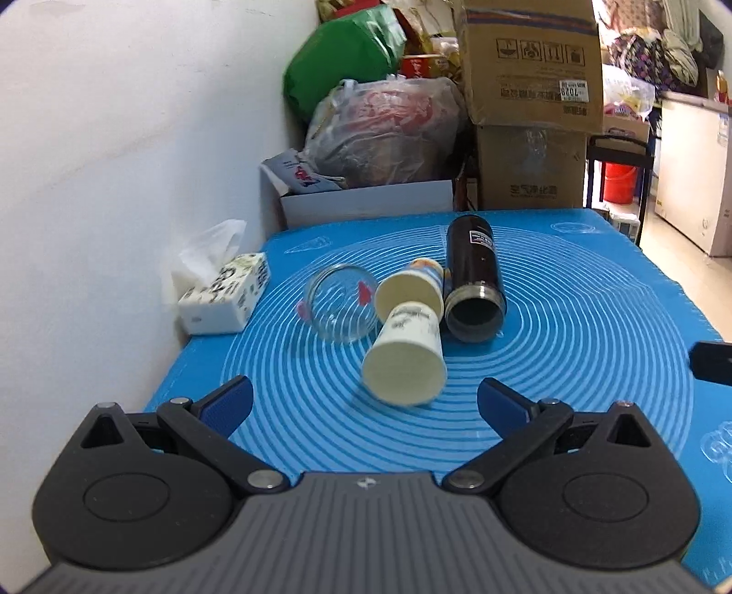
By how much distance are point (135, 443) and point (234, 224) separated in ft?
1.44

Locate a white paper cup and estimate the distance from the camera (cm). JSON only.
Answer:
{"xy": [408, 351], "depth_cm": 26.4}

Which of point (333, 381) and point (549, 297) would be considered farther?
point (549, 297)

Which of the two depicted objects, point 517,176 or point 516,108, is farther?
point 517,176

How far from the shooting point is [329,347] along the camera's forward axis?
14.60 inches

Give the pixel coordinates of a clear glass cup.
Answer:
(339,303)

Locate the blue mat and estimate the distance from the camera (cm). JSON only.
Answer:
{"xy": [571, 347], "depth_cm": 30.5}

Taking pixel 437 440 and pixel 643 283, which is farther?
pixel 643 283

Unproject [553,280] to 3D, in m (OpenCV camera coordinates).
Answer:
(0.249, -0.025, 0.410)

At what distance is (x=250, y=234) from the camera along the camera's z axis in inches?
24.90

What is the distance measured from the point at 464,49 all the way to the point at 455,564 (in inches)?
27.25

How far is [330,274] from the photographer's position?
34.6cm

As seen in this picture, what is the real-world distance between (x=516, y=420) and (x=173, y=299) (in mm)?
445

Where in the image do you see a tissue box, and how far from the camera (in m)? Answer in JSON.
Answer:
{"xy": [225, 292], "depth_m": 0.401}

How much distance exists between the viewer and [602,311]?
0.34 metres

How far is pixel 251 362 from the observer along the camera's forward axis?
0.36 meters

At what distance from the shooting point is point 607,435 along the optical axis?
0.217 feet

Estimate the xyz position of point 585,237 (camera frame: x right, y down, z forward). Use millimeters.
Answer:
(381, -108, 503)

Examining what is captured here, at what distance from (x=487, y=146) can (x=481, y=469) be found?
2.353 feet

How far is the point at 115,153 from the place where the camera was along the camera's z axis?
0.964 ft

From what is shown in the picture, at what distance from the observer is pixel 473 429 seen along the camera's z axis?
0.25 m

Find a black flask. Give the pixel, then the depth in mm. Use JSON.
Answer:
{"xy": [473, 278], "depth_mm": 328}
